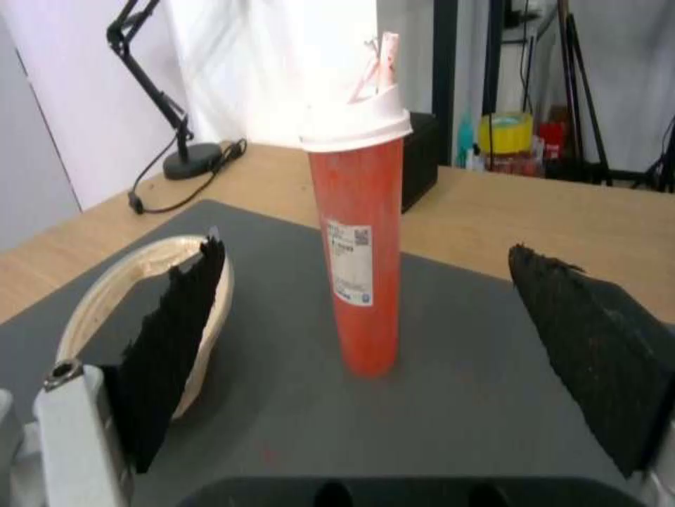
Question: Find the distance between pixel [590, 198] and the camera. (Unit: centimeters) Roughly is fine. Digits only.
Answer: 52

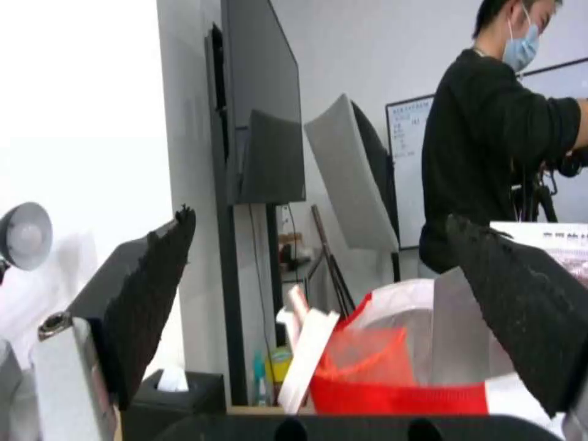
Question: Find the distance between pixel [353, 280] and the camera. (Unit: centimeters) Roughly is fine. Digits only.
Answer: 293

